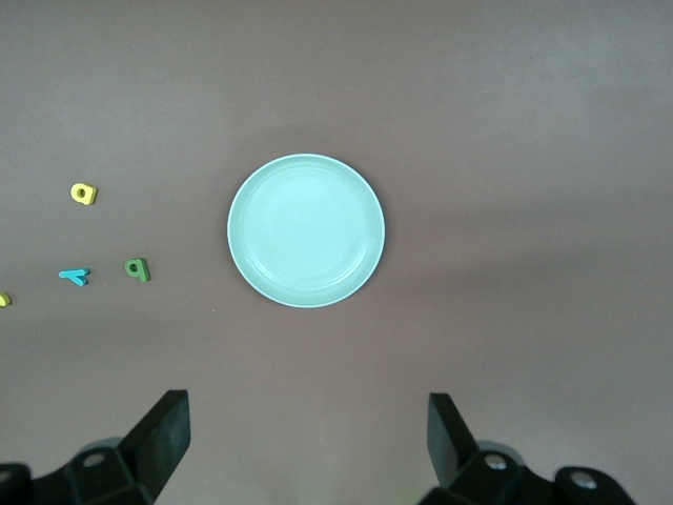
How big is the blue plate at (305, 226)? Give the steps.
Actual size: about 19.9 cm
Edge pixels: (227, 230), (384, 230)
Size in pixels = 384 - 227 = 157 px
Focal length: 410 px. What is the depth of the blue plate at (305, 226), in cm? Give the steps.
Distance = focal length * actual size / size in pixels = 410 * 19.9 / 157 = 52.0 cm
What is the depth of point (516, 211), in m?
0.541
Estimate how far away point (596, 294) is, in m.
0.570
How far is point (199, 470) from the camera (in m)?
0.627
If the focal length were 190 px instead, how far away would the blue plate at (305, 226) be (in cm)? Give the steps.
Distance = focal length * actual size / size in pixels = 190 * 19.9 / 157 = 24.1 cm
